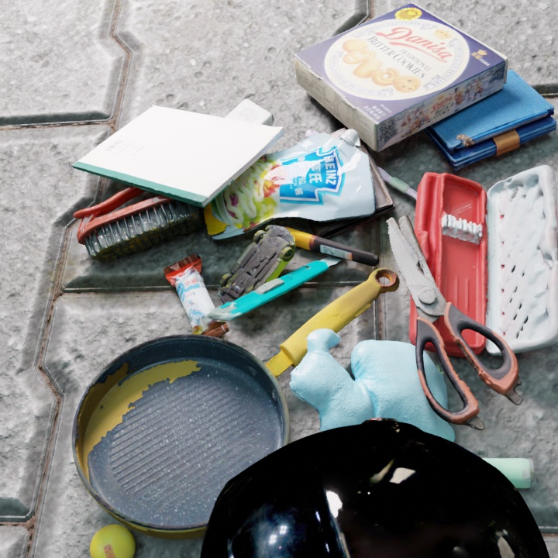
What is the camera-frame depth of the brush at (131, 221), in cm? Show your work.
Edges: (85, 248), (198, 207)
Physical size across the line of sight ~ 13.5 cm
Size in pixels = sqrt((198 - 85)**2 + (248 - 207)**2) = 120 px
Focal length ~ 710 px
Distance from the camera = focal length * physical size / size in pixels = 710 * 13.5 / 120 = 79.9 cm
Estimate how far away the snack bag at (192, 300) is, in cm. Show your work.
Edges: (185, 257), (216, 337)
Physical size across the line of sight ~ 9.2 cm
Size in pixels = sqrt((216 - 185)**2 + (337 - 257)**2) = 86 px
Distance from the camera = focal length * physical size / size in pixels = 710 * 9.2 / 86 = 76.0 cm
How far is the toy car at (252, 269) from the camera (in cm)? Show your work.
Edges: (285, 227), (227, 304)
Physical size across the line of sight ~ 10.3 cm
Size in pixels = sqrt((285 - 227)**2 + (304 - 227)**2) = 96 px
Distance from the camera = focal length * physical size / size in pixels = 710 * 10.3 / 96 = 76.2 cm
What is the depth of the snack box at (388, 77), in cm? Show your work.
Edges: (296, 55), (508, 67)
Physical size across the line of sight ~ 25.1 cm
Size in pixels = sqrt((508 - 296)**2 + (67 - 55)**2) = 212 px
Distance from the camera = focal length * physical size / size in pixels = 710 * 25.1 / 212 = 84.1 cm
